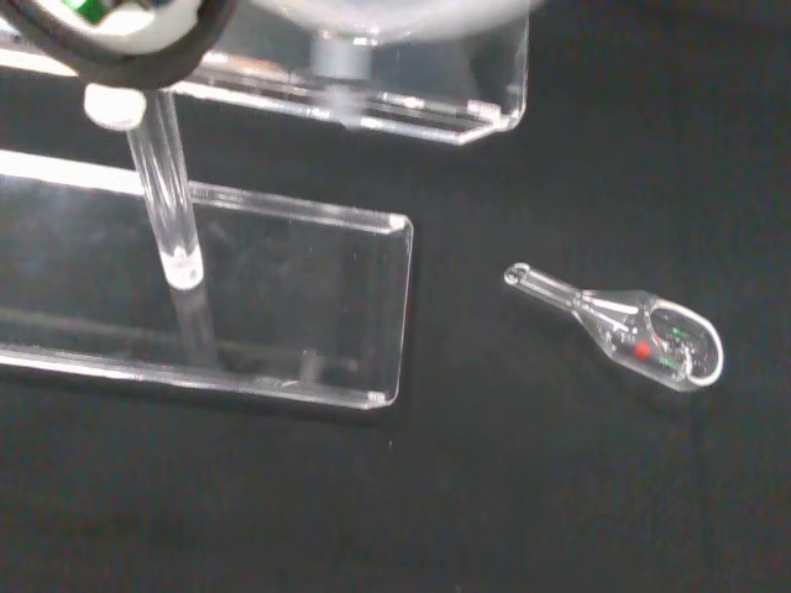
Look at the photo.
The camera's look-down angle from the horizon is 63 deg.
